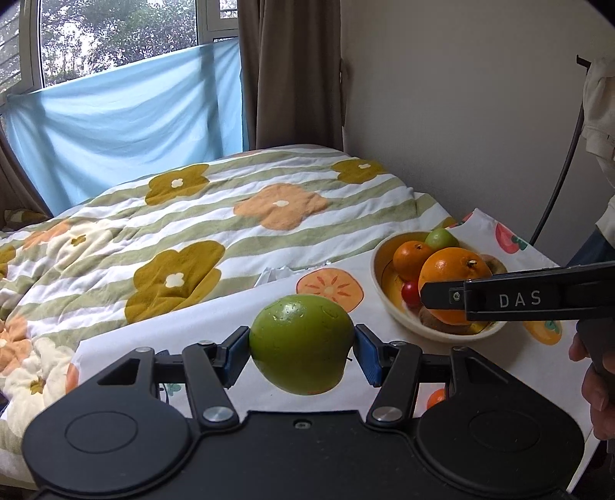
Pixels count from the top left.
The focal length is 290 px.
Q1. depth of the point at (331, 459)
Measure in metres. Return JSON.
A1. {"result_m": 0.048}

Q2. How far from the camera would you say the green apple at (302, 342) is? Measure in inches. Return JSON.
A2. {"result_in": 4.8}

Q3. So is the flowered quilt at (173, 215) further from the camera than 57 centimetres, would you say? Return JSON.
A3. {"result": true}

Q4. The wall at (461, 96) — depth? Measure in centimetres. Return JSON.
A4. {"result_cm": 76.4}

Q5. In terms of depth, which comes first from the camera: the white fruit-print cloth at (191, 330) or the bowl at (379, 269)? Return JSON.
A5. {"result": "white fruit-print cloth"}

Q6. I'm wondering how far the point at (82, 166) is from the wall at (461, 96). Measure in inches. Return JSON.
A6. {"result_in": 67.8}

